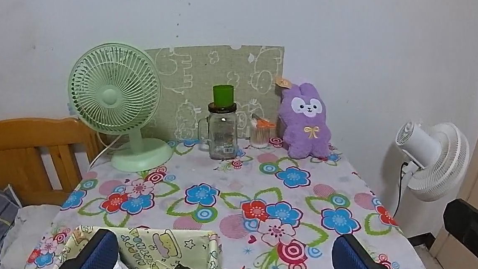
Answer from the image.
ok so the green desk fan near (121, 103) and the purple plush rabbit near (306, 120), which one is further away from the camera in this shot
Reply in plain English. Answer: I'd go with the purple plush rabbit.
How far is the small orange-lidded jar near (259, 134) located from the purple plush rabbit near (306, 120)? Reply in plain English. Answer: Around 13.6 cm.
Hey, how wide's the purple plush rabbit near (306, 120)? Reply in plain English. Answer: The purple plush rabbit near (306, 120): about 13.2 cm.
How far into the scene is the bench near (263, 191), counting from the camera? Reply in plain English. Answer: Its depth is about 54.7 cm.
